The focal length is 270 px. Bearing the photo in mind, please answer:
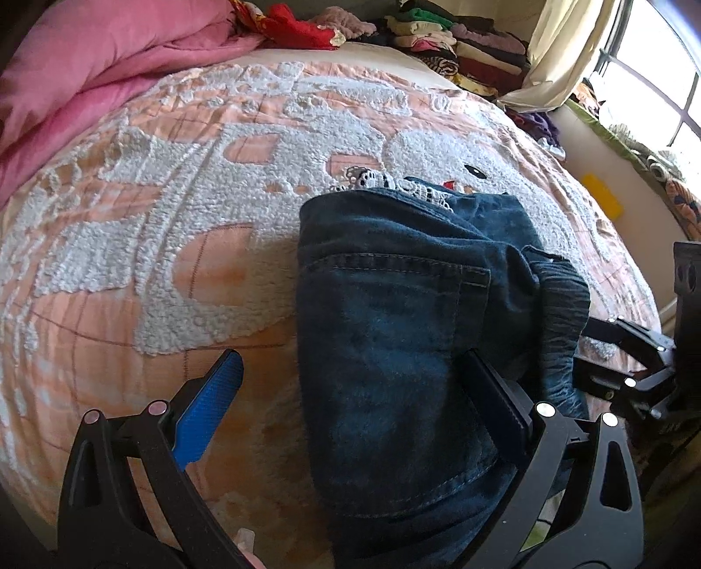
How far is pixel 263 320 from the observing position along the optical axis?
127 millimetres

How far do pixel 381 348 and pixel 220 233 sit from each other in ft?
0.395

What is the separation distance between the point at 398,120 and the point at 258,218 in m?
0.257

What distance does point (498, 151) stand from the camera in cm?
34.9

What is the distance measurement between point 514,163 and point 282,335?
41.4 centimetres

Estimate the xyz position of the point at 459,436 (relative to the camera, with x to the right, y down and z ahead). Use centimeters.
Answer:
(4.2, 5.9, 8.4)

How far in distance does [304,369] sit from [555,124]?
198.6 cm

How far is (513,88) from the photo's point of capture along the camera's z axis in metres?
1.190

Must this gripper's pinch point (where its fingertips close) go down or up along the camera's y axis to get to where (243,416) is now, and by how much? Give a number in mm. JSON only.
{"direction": "down", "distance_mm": 27}

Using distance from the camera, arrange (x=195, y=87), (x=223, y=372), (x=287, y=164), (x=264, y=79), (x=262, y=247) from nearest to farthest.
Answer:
(x=223, y=372), (x=262, y=247), (x=287, y=164), (x=195, y=87), (x=264, y=79)

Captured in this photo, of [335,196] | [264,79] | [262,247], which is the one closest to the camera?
[335,196]

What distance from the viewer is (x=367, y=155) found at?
9.13 inches

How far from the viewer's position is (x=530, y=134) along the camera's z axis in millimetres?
1096

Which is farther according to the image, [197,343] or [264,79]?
[264,79]

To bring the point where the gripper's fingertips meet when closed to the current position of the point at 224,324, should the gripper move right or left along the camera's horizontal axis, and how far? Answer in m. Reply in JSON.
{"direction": "left", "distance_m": 0.061}

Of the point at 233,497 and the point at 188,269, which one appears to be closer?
the point at 233,497

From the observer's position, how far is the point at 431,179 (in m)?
0.231

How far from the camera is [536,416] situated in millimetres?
60

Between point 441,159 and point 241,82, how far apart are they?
0.327 metres

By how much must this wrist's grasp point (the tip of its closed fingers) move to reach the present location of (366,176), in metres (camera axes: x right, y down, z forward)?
(0.009, -0.088, 0.002)

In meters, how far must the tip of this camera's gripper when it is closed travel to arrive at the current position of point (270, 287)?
0.052

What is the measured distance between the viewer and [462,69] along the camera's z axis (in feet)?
3.881

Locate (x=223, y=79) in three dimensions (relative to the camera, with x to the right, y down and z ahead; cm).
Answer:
(-20.7, -32.9, 31.6)

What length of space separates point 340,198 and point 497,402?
0.352 feet

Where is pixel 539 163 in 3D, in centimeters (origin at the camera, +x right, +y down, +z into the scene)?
(34.2, -21.0, 36.6)

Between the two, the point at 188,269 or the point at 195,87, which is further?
the point at 195,87

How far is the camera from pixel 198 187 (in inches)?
6.77
